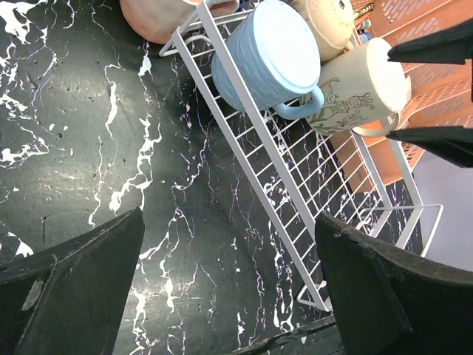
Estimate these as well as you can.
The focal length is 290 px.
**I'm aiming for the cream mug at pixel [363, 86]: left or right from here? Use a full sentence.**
With the gripper as reference, the cream mug at pixel [363, 86] sits to the right.

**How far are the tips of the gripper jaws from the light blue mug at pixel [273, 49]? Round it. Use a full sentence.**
Measured at the fingertips, my distance to the light blue mug at pixel [273, 49] is 20 cm.

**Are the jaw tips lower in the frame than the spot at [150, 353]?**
No.

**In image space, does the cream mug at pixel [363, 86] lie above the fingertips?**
Yes.

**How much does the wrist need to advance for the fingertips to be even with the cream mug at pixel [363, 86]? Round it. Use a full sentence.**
The forward distance from the fingertips along the gripper's pointing direction to the cream mug at pixel [363, 86] is 24 cm.

